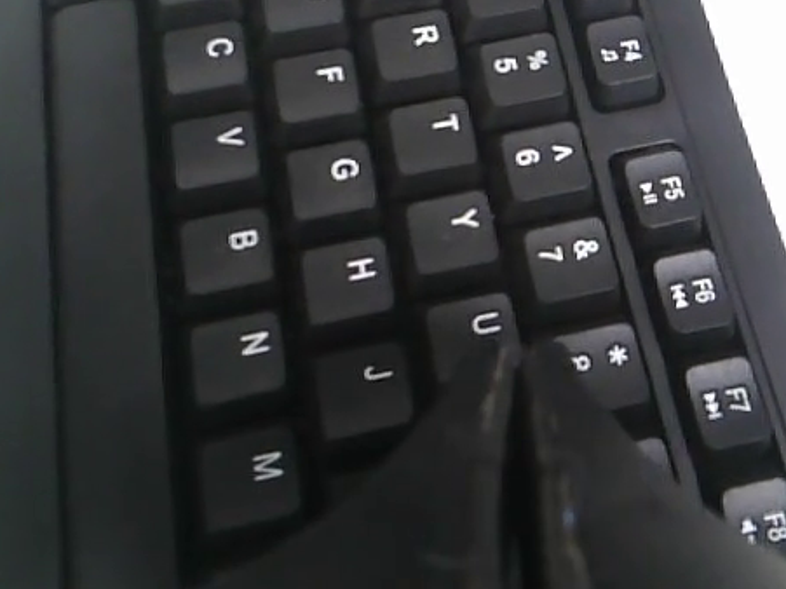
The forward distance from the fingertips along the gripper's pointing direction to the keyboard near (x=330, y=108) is 2.0 inches.
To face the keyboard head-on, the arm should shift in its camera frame up.
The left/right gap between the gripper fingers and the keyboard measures 1.3 inches to the left.
